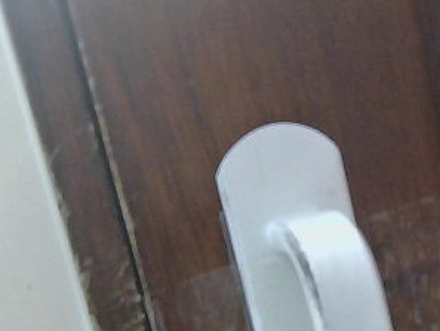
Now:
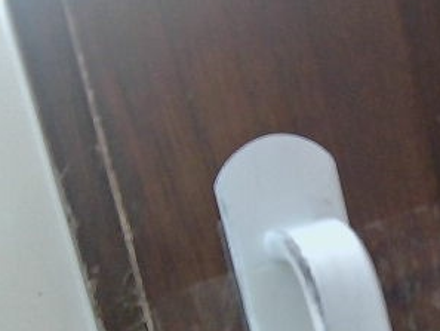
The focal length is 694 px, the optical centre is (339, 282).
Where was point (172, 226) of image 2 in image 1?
[173, 214]
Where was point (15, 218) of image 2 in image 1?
[2, 204]
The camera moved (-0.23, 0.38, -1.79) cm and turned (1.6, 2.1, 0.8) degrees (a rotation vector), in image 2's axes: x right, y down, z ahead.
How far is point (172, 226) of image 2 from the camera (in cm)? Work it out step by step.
In image 1: (173, 214)
Lens distortion: small
With the camera's turn undone = (173, 214) rotated by (-1.6, -2.1, -0.8) degrees = (145, 235)
Parallax in x = 145 − 172 = -27 px
Pixels from centre = 145 − 339 = -194 px
Depth = (focal length × move right − pixels from centre × move ahead) ÷ parallax = (694 × (-0.23) − (-194) × (-1.79)) ÷ (-27) = (-159.62 − 347.26) ÷ (-27) = -506.88 ÷ (-27) = 18.8 cm
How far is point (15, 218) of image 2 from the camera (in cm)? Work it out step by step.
In image 1: (2, 204)
Lens distortion: small
With the camera's turn undone = (2, 204) rotated by (-1.6, -2.1, -0.8) degrees = (-30, 227)
Parallax in x = -30 − 15 = -45 px
Pixels from centre = -30 − 339 = -369 px
Depth = (focal length × move right − pixels from centre × move ahead) ÷ parallax = (694 × (-0.23) − (-369) × (-1.79)) ÷ (-45) = (-159.62 − 660.51) ÷ (-45) = -820.13 ÷ (-45) = 18.2 cm
